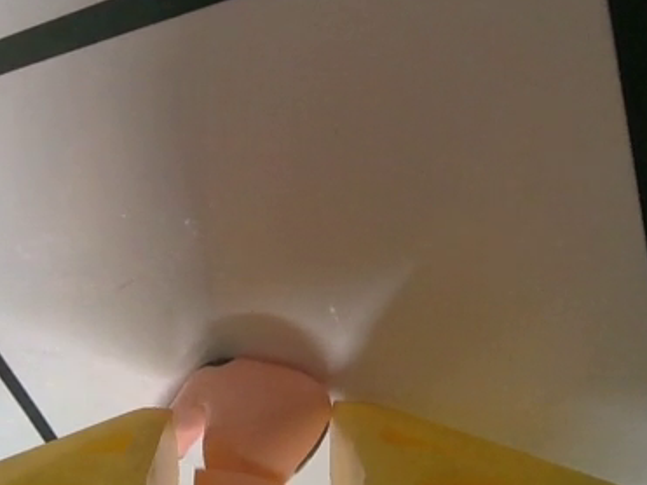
> From the wrist camera view, how far is the loose earbud located at (248, 433) from the fingertips? Use mm. No need to be exact.
4 mm
